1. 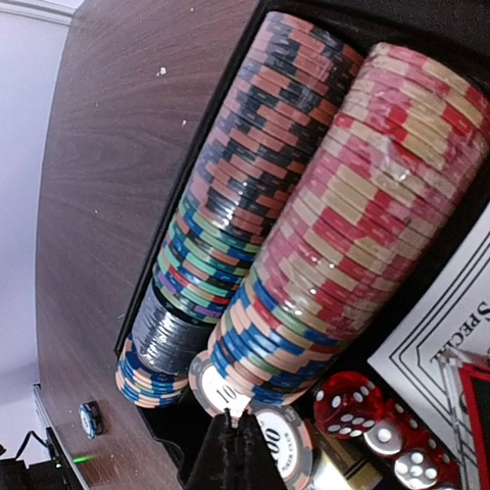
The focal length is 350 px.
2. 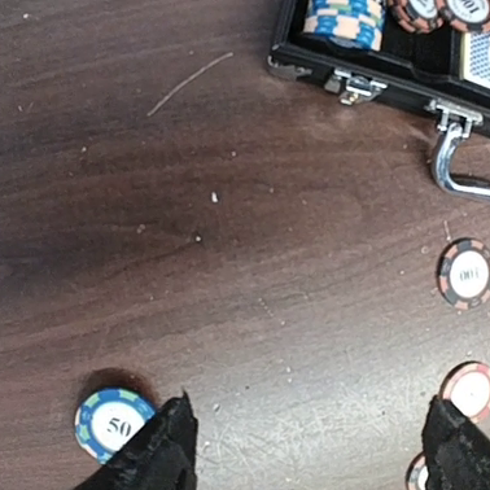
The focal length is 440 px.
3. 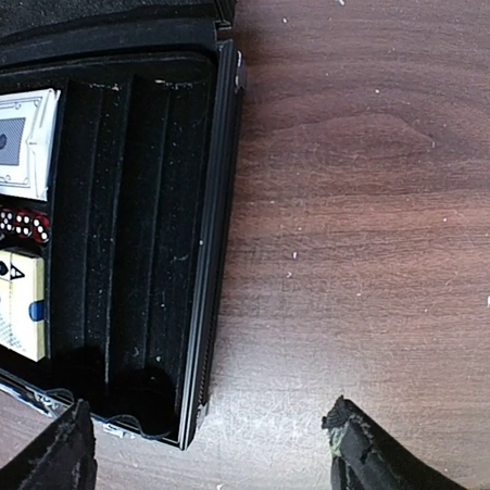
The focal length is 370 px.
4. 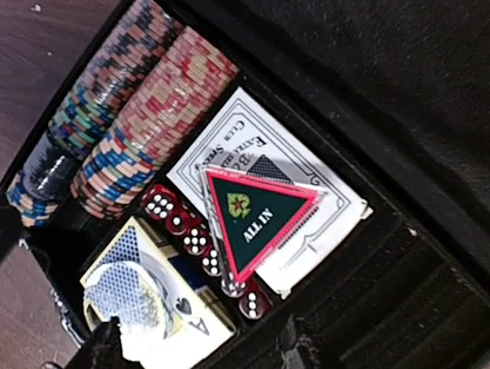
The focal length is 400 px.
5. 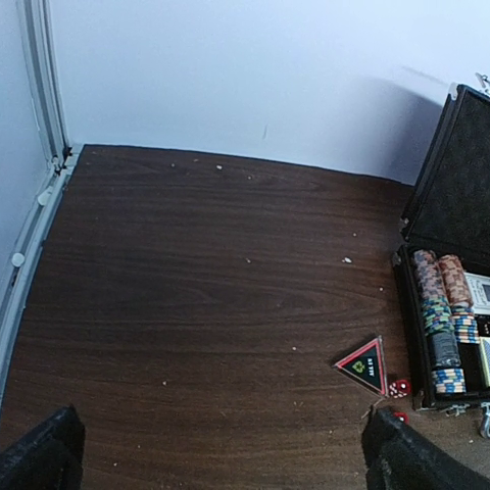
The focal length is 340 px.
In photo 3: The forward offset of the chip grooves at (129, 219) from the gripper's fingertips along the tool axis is 11.1 cm.
